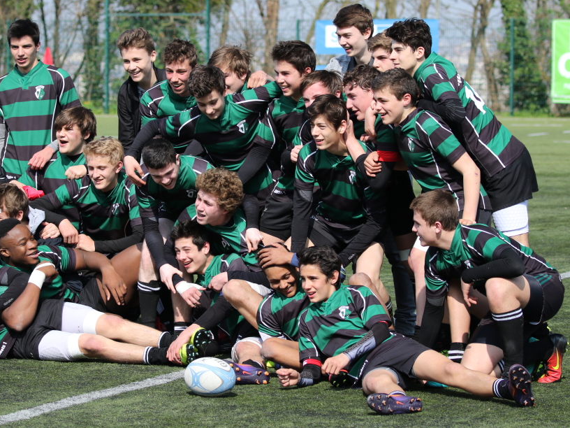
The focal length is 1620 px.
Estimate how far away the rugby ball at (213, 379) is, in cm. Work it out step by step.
Opposite edges: (184, 377), (236, 377)
True size ≈ 25.7 cm
Size in pixels = 236 − 184 = 52 px
Distance = focal length × true size / size in pixels = 1620 × 25.7 / 52 = 800.7 cm
